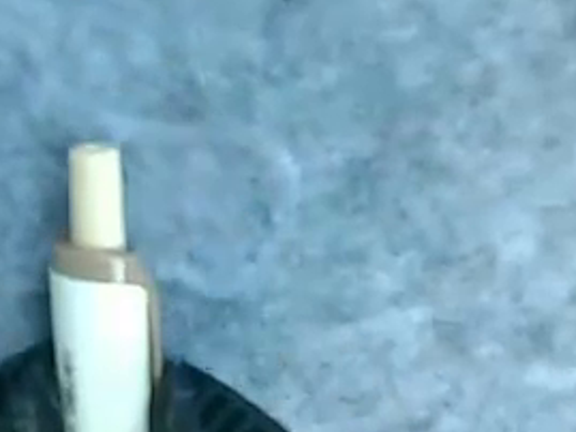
**Question:** Estimate depth: the cream pen at 99,330.
**Answer:** Around 106 mm.

**Question:** Checking: how far is the spot at 253,129 from my camera right now?
**Answer:** Estimated at 104 mm.

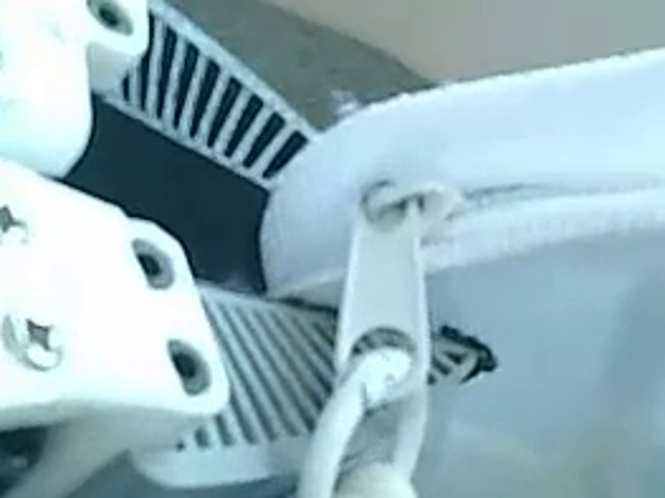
**Question:** Estimate depth: the spot at 61,279.
**Answer:** Around 106 mm.

**Question:** Checking: how far is the spot at 244,347 from my camera right now?
**Answer:** Estimated at 140 mm.

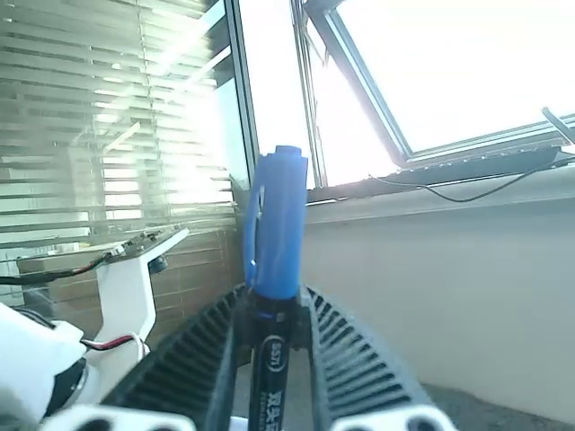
**Question:** Estimate depth: the blue pen at 274,243.
**Answer:** Around 110 mm.

**Question:** Checking: how far is the spot at 397,277 from my camera right now?
**Answer:** Estimated at 600 mm.

